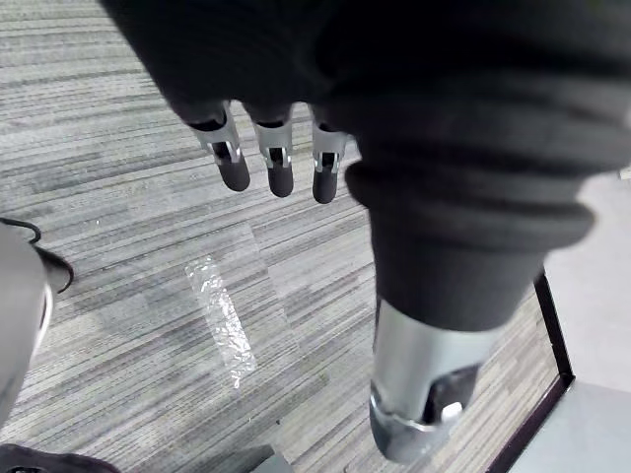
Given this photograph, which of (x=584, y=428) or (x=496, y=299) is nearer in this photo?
(x=496, y=299)

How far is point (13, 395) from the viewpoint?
0.200 meters

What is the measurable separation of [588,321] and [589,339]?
0.074 meters

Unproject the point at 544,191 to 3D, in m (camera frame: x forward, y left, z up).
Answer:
(0.052, -0.039, 0.009)

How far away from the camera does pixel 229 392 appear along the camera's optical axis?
0.572m

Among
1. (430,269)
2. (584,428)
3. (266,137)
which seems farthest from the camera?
(584,428)

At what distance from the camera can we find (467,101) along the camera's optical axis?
45mm

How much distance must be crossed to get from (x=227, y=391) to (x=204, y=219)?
1.095 ft

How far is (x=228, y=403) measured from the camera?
57.1 cm

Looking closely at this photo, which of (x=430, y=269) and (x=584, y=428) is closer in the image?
(x=430, y=269)

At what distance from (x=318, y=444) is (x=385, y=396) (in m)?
0.669

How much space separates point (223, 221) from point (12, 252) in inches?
15.50

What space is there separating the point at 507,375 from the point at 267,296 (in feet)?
2.721

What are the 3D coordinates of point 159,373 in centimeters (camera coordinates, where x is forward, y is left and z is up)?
(52.2, 28.6, -22.7)

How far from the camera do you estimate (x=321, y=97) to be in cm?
6.2

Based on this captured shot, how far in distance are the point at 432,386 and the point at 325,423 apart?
2.218ft

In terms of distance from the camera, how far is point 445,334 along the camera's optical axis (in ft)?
0.225

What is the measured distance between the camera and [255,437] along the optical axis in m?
0.587

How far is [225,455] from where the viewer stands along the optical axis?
22.17 inches

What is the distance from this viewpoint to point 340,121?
62mm

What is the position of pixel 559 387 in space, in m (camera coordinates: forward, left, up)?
(1.051, -0.843, -0.511)

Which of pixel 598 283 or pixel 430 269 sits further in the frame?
pixel 598 283

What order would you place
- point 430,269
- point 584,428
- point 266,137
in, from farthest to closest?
point 584,428 > point 266,137 > point 430,269
